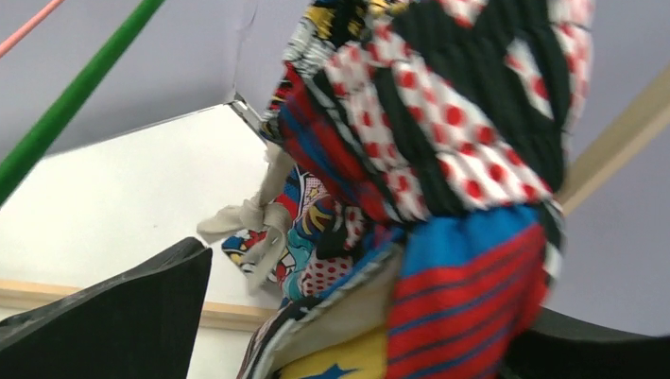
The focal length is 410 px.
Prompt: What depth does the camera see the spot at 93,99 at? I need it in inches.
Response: 25 inches

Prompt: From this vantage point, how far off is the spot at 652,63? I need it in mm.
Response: 330 millimeters

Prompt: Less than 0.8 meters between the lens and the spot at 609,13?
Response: yes

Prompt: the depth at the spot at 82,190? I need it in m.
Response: 0.56 meters

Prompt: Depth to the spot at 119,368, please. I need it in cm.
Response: 8 centimeters

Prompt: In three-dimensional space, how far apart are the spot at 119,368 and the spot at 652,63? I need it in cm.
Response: 40 centimeters

